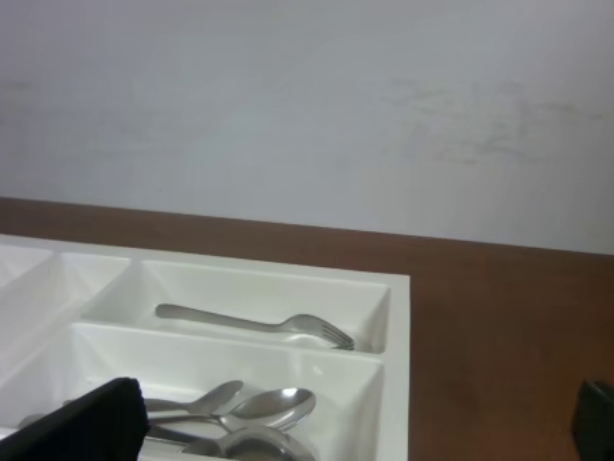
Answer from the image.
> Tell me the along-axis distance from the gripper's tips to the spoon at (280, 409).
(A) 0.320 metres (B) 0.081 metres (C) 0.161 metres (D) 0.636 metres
C
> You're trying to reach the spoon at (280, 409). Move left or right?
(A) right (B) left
B
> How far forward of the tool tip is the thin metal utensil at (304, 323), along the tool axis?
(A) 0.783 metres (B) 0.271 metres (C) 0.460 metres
B
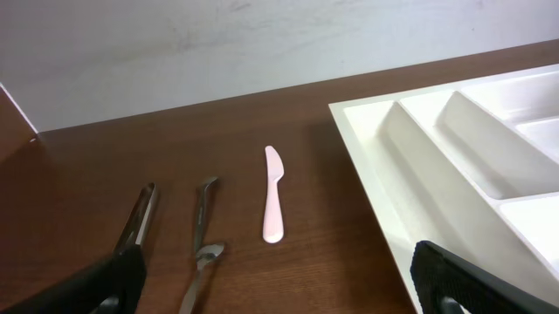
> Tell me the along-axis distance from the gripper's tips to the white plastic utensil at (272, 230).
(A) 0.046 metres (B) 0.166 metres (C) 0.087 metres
B
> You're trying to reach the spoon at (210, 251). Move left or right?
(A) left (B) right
A
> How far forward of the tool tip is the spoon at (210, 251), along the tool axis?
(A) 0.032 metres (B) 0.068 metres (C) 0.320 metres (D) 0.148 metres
D
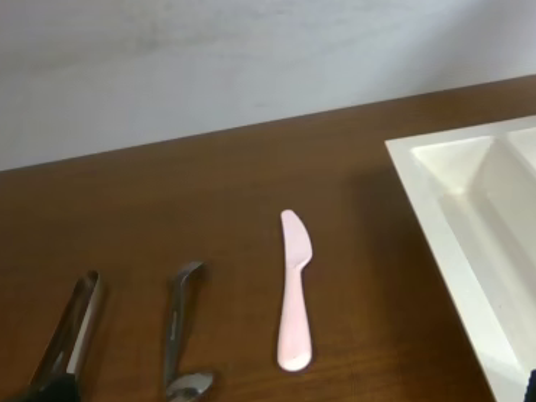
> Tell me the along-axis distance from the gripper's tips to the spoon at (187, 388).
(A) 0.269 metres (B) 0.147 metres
B
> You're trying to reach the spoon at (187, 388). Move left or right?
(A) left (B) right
A
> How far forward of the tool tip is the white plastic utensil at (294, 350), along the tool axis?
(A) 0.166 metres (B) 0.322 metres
A
